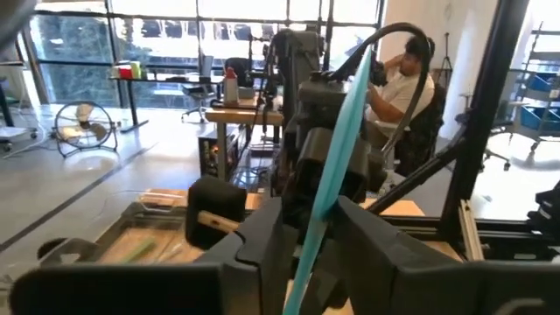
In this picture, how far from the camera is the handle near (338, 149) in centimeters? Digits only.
9.4
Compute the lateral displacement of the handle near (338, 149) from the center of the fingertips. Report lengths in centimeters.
0.9 right
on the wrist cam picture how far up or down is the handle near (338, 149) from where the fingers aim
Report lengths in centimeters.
2.7 up
